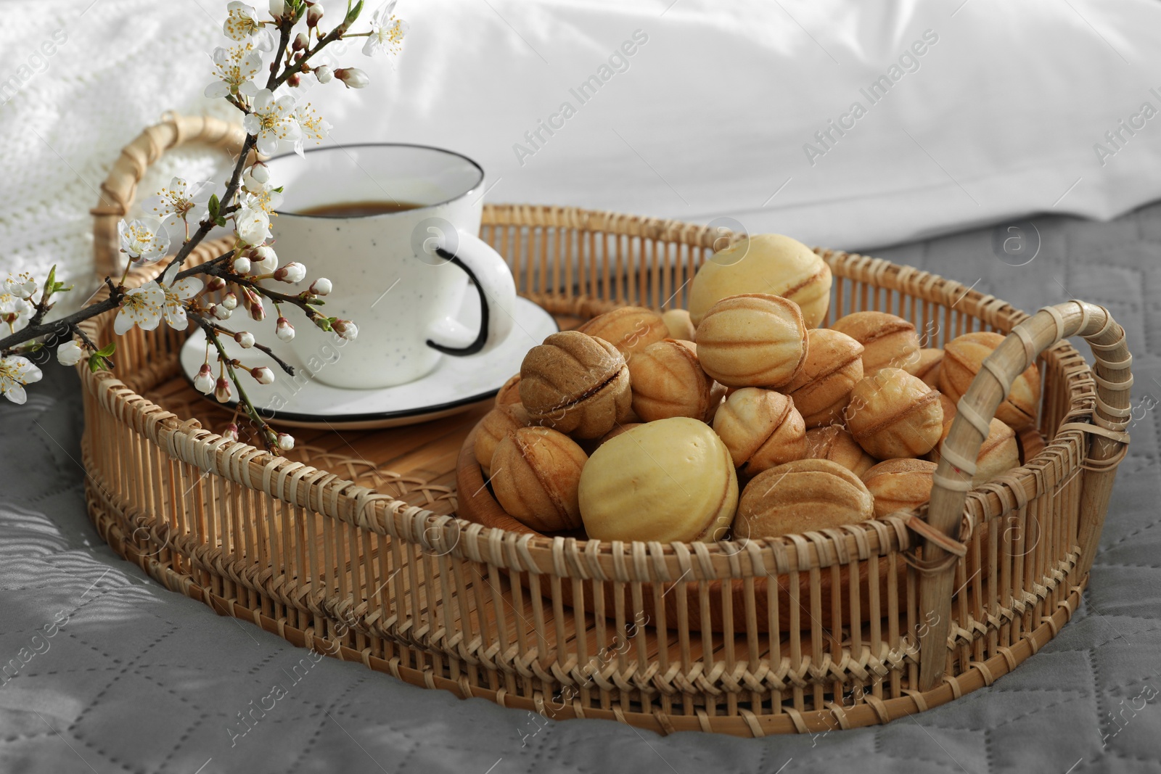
[INFO] the white saucer at pixel x=380, y=402 camera distance: 25.4 inches
[INFO] the white ceramic cup at pixel x=392, y=257 behind the tray handle at pixel x=978, y=429 (depth): 6.0 inches
[INFO] the wicker tray at pixel x=545, y=597 camera range: 21.3 inches
[INFO] the point at x=339, y=452 camera range: 25.5 inches
